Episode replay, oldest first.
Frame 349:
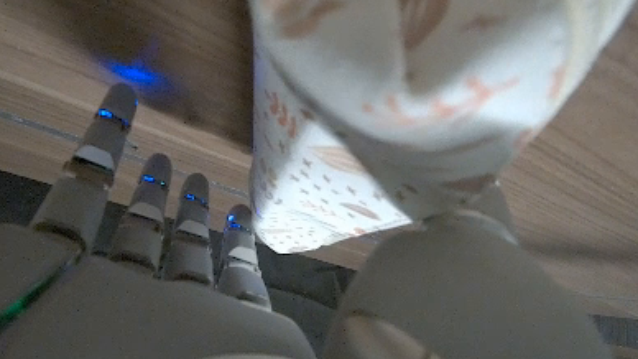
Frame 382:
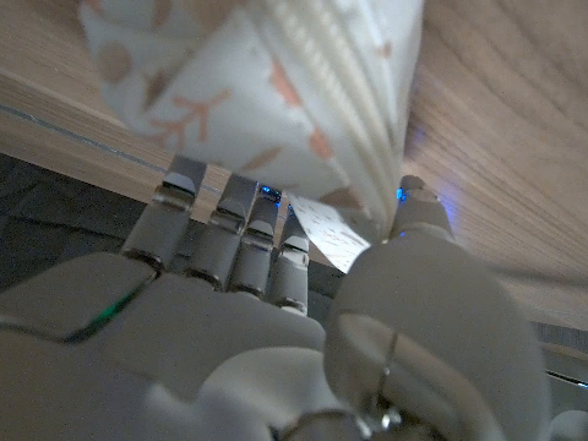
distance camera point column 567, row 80 Roughly 79 millimetres
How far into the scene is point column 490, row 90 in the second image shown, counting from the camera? Roughly 89 millimetres
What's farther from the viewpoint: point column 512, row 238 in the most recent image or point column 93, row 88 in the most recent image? Point column 512, row 238 in the most recent image
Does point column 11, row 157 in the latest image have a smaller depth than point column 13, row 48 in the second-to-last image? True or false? False
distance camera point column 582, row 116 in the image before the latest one Roughly 148 millimetres
